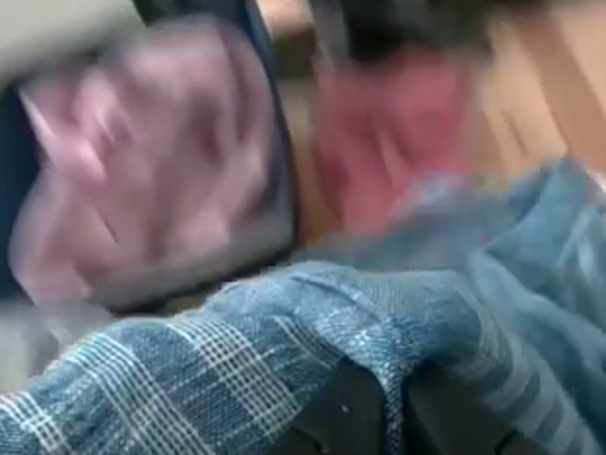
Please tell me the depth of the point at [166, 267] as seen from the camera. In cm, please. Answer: 51.2
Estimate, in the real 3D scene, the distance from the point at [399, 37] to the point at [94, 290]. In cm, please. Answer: 42.1
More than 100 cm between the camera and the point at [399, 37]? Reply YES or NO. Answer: NO
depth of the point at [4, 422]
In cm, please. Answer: 9.6
